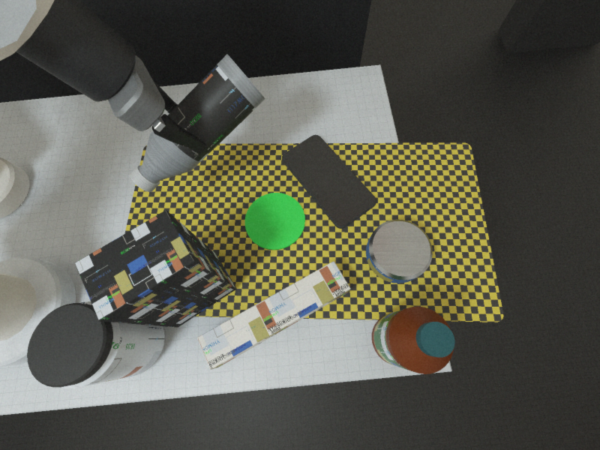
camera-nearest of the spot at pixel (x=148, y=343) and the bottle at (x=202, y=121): bottle at (x=202, y=121)
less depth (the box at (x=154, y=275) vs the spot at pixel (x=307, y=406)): box at (x=154, y=275)
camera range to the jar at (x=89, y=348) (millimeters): 303
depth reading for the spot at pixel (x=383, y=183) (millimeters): 495
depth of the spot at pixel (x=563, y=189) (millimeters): 1210
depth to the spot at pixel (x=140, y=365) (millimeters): 379
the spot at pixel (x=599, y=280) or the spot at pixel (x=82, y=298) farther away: spot at pixel (x=599, y=280)
